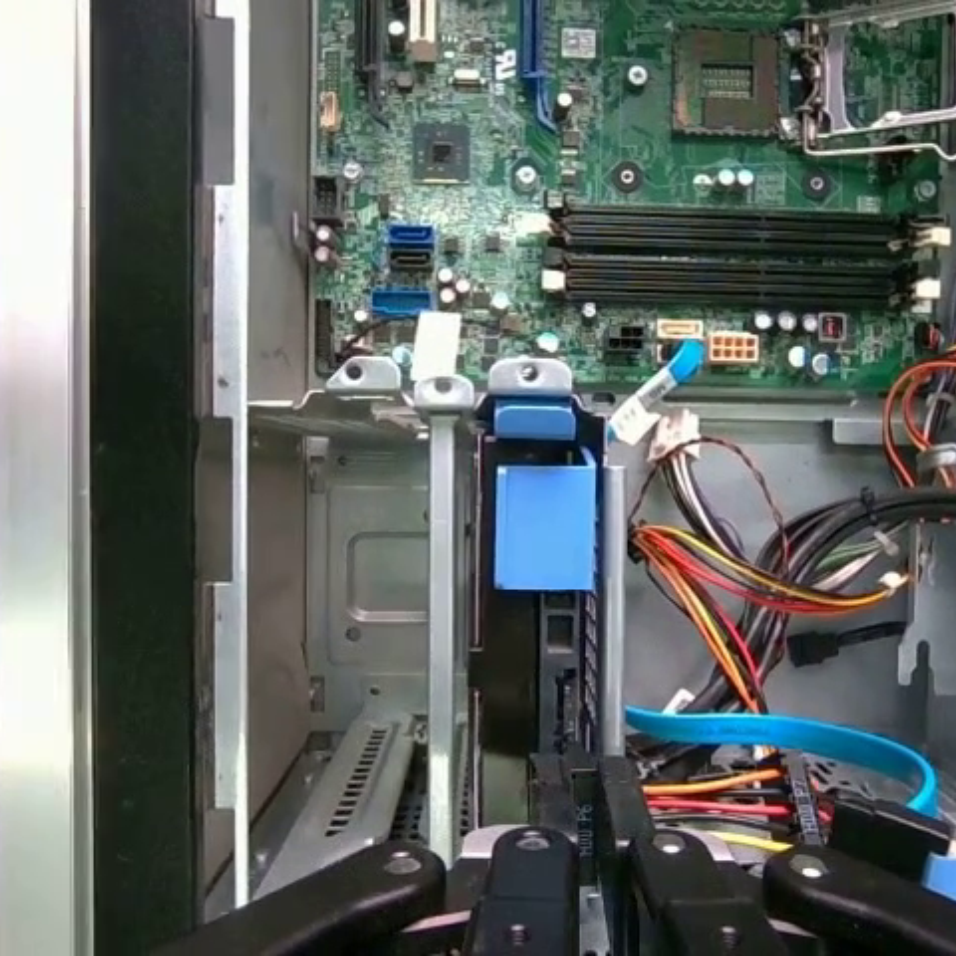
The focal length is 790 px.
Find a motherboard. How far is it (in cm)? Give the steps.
Position in the image: (578, 178)
Edges: (313, 191), (937, 196)
Span in pixels = sqrt((937 - 313)^2 + (196 - 191)^2) = 624 px
Real span ≈ 24.2 cm
Depth = focal length * real span / span in pixels = 790 * 24.2 / 624 = 30.6 cm
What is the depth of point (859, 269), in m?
0.303
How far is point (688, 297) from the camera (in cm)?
30.1
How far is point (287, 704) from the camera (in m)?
0.270
